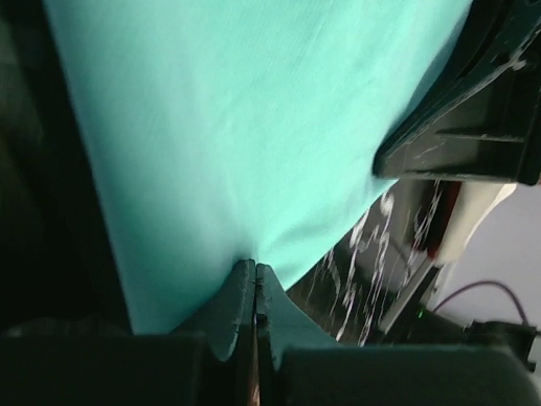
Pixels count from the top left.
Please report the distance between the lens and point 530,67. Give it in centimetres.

about 21.5 centimetres

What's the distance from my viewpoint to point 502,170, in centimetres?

about 23.3 centimetres

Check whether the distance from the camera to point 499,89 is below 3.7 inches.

no

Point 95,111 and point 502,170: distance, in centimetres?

about 22.5 centimetres

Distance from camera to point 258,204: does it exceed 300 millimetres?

no

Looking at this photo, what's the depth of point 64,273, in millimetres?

about 93 millimetres

